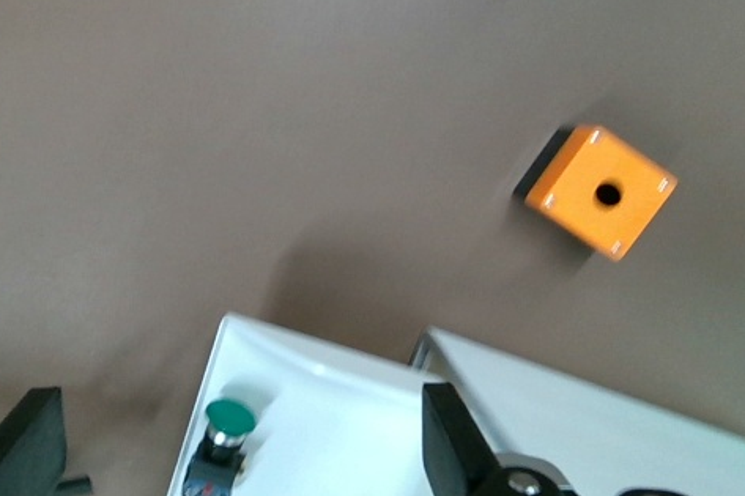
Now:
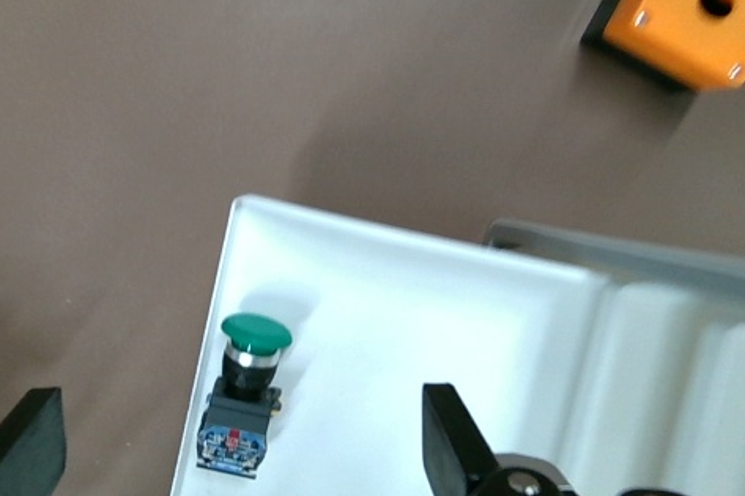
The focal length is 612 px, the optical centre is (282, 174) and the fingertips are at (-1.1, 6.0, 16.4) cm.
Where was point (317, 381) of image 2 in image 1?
[272, 451]
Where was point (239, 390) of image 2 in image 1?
[214, 459]
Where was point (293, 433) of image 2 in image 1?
[252, 485]
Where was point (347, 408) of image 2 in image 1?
[292, 467]
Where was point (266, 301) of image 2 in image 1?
[241, 390]
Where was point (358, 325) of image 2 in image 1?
[305, 410]
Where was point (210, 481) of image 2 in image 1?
out of view
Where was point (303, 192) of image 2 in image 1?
[279, 289]
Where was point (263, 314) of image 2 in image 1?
[237, 400]
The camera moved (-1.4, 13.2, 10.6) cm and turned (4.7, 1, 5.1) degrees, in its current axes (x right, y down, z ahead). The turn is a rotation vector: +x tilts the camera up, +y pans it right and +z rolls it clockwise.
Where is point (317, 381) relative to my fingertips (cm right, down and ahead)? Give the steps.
Same point in image 1: (272, 451)
Lens distortion: small
Without the rotation = (272, 451) rotated by (-4.7, -1, -5.1) degrees = (289, 514)
Parallax in y = 514 - 381 = 133 px
Pixels from centre = 514 - 174 = 340 px
Depth = (focal length × move down - pixels from centre × move ahead) / parallax = (612 × 13.2 - 340 × 10.6) / 133 = (8078.4 - 3604) / 133 = 4474.4 / 133 = 33.6 cm
Right of the camera = (x - centre x) × depth / focal length = (317 - 282) × 33.6 / 612 = 1.9 cm
Down from the camera = (y - centre y) × depth / focal length = (381 - 174) × 33.6 / 612 = 11.4 cm
Offset = (right, down, depth) - fingertips = (1.9, 11.4, 33.6) - (-1.1, 6.0, 16.4) = (3.0, 5.4, 17.2) cm
Between the fingers? no
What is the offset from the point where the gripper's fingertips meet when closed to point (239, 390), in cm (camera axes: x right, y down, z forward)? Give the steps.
Same point in image 1: (214, 459)
Lens distortion: small
Without the rotation = (214, 459) rotated by (-4.7, -1, -5.1) degrees = (229, 529)
Parallax in y = 529 - 390 = 139 px
Pixels from centre = 529 - 174 = 355 px
Depth = (focal length × move down - pixels from centre × move ahead) / parallax = (612 × 13.2 - 355 × 10.6) / 139 = (8078.4 - 3763) / 139 = 4315.4 / 139 = 31.0 cm
Right of the camera = (x - centre x) × depth / focal length = (239 - 282) × 31.0 / 612 = -2.2 cm
Down from the camera = (y - centre y) × depth / focal length = (390 - 174) × 31.0 / 612 = 10.9 cm
Offset = (right, down, depth) - fingertips = (-2.2, 10.9, 31.0) - (-1.1, 6.0, 16.4) = (-1.1, 4.9, 14.6) cm
Between the fingers? no
